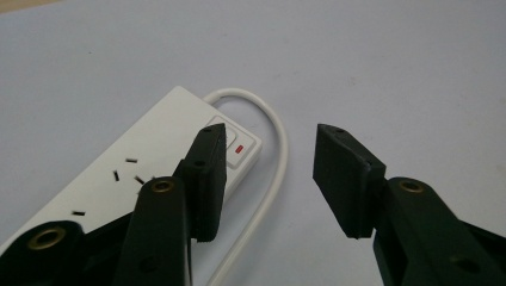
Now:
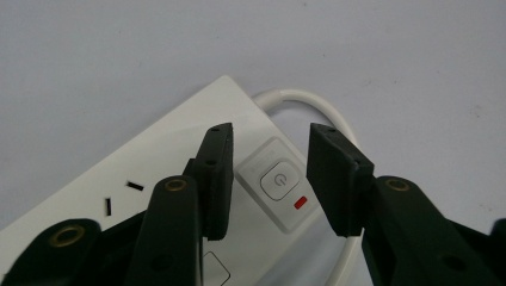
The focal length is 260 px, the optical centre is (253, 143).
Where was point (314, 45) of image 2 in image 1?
[238, 60]
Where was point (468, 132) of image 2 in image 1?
[351, 94]
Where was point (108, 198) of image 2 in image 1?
[116, 171]
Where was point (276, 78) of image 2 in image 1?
[215, 85]
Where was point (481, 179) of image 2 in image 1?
[365, 121]
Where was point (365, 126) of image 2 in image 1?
[282, 103]
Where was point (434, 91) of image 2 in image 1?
[324, 73]
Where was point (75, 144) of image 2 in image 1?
[84, 153]
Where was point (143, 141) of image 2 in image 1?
[133, 134]
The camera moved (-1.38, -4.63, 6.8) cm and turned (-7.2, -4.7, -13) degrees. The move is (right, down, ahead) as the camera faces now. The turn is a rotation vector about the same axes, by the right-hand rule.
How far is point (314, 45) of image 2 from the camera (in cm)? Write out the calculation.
In image 1: (238, 60)
Lens distortion: small
Without the rotation = (238, 60) rotated by (7.2, 4.7, 13) degrees = (283, 24)
Disparity in x = 283 - 314 = -31 px
Pixels from centre = 283 - 253 = 30 px
Depth = (focal length × move right - pixels from centre × move ahead) / disparity = (260 × (-1.38) - 30 × 6.8) / (-31) = (-358.8 - 204) / (-31) = -562.8 / (-31) = 18.2 cm
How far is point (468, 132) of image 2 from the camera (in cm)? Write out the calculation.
In image 1: (351, 94)
Lens distortion: small
Without the rotation = (351, 94) rotated by (7.2, 4.7, 13) degrees = (392, 85)
Disparity in x = 392 - 468 = -76 px
Pixels from centre = 392 - 253 = 139 px
Depth = (focal length × move right - pixels from centre × move ahead) / disparity = (260 × (-1.38) - 139 × 6.8) / (-76) = (-358.8 - 945.2) / (-76) = -1304 / (-76) = 17.2 cm
